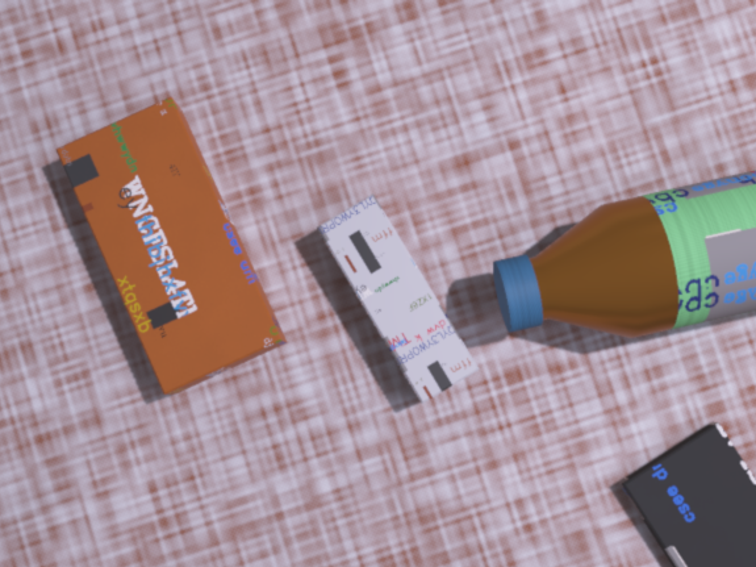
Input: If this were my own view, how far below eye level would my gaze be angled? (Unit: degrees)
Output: 84 deg
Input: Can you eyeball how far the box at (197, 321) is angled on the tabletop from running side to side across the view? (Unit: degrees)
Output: 65 deg
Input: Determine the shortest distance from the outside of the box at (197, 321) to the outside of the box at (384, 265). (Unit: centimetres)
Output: 3.3 centimeters
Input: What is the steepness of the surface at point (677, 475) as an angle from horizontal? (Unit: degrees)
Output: 0 deg
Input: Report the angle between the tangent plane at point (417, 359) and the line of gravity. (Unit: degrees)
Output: 90 deg
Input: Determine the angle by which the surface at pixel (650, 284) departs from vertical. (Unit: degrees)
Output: 70 deg
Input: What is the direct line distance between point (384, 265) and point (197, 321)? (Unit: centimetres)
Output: 8.1 centimeters
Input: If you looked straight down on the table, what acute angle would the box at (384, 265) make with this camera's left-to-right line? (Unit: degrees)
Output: 59 deg
